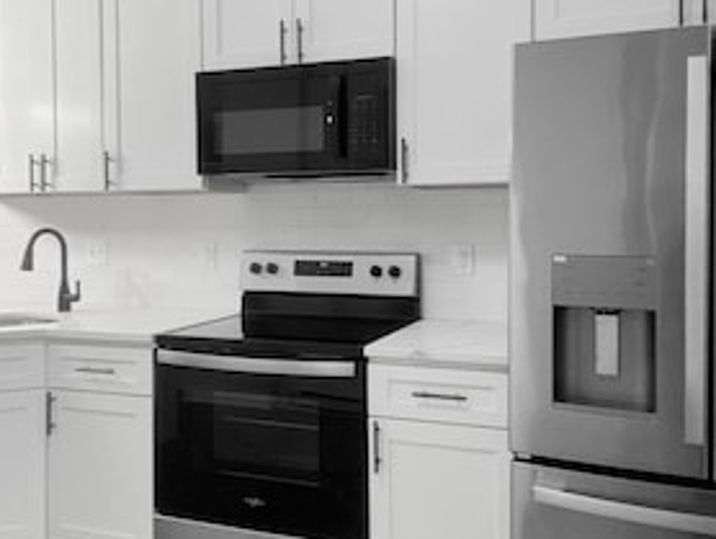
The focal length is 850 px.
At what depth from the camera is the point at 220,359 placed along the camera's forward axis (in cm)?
272

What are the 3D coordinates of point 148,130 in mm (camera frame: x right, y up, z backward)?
(-807, 530, -3159)

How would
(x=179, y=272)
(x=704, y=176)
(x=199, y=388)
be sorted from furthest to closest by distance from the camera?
(x=179, y=272) > (x=199, y=388) > (x=704, y=176)

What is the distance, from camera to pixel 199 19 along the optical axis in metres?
3.07

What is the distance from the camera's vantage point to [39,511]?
9.76ft

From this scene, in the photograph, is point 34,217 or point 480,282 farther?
point 34,217

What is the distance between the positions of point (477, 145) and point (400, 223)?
0.52 metres

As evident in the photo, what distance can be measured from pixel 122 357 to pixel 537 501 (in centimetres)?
148

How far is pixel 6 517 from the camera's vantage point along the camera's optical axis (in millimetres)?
2914

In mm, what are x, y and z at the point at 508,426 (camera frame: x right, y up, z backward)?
(394, -421, -2317)

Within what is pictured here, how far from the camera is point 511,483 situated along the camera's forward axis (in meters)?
2.26

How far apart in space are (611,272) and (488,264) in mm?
1017

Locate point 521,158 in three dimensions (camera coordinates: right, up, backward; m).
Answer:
(0.40, 0.28, -2.16)

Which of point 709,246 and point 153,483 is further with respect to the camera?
point 153,483

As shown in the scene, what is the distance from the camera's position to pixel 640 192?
205cm

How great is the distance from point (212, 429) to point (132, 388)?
346 millimetres

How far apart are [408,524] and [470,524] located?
0.19 m

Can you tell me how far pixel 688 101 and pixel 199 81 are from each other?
66.5 inches

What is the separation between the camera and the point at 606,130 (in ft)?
6.81

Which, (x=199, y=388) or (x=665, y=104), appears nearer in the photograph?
(x=665, y=104)

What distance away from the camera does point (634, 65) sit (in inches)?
80.6

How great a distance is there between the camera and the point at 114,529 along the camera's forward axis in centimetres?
291

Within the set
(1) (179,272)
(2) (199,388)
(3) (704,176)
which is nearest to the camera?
(3) (704,176)
